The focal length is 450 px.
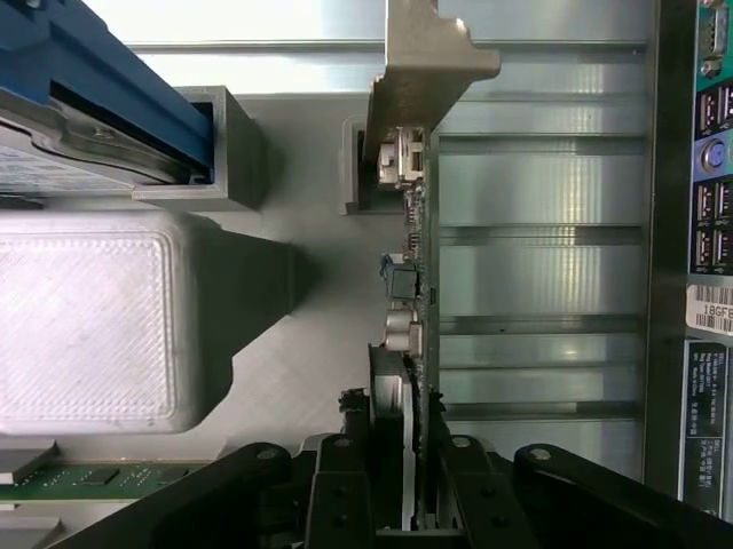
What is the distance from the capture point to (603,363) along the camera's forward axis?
200 millimetres

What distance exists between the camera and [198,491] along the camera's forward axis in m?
0.087

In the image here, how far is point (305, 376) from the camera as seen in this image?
19.8 cm

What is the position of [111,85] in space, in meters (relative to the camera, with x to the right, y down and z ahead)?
(-0.054, -0.041, 0.094)

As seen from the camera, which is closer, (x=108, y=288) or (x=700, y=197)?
(x=108, y=288)

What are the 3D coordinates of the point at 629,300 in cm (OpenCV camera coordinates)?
(11.7, 0.9, 19.8)

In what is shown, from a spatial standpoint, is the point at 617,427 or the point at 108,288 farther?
the point at 617,427

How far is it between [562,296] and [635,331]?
0.036m

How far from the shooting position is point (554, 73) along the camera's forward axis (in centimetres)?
19.2

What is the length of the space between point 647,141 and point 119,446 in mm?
261

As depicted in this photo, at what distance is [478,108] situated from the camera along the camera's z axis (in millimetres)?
194

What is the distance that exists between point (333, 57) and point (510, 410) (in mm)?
174

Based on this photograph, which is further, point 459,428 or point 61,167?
point 459,428

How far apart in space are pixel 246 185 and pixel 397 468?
114mm

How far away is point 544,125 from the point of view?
0.194 m

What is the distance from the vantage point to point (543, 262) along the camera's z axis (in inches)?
7.80

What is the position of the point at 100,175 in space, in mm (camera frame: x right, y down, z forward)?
(-78, -31, 132)

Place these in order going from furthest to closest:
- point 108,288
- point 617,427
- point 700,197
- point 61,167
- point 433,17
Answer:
point 617,427 → point 700,197 → point 61,167 → point 433,17 → point 108,288

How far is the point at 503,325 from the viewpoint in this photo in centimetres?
20.1

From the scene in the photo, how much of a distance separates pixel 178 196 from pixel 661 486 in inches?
8.90

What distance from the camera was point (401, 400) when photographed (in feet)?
0.416

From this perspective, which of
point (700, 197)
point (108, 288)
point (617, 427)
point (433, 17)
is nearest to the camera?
point (108, 288)

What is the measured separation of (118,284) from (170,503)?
2.00 inches
